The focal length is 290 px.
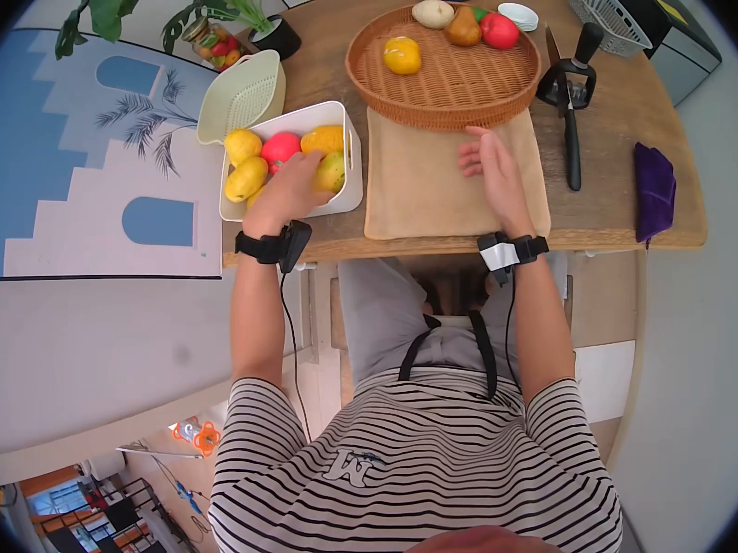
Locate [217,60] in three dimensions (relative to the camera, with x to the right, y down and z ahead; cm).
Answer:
(-34.9, -49.9, 44.0)

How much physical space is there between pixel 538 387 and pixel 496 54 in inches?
22.68

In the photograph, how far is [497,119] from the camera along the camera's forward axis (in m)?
0.356

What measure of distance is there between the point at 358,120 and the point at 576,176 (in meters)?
0.397

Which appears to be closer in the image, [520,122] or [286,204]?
[286,204]

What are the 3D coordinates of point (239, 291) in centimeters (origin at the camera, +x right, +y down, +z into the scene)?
(-16.0, 1.9, 32.8)

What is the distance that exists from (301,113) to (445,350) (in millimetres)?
455

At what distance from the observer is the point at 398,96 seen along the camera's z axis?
414mm

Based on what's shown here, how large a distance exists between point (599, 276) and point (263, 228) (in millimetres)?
1310

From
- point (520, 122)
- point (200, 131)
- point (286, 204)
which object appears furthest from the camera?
point (200, 131)

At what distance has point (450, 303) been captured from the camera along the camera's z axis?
3.425 ft

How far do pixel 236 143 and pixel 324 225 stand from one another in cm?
21.9

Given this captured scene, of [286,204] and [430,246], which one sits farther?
[430,246]

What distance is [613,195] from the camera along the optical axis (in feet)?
1.126

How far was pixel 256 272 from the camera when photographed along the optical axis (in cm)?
31.7

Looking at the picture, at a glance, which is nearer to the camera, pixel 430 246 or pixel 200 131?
pixel 430 246

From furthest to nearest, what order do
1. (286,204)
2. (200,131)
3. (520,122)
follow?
(200,131)
(520,122)
(286,204)

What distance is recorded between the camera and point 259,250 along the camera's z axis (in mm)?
312

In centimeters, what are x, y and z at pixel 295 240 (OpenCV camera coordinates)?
(-9.9, -4.9, 37.3)

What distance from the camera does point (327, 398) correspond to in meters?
1.223

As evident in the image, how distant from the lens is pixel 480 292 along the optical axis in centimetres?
100.4

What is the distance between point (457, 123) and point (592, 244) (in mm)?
291

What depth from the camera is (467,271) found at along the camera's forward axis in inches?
41.29
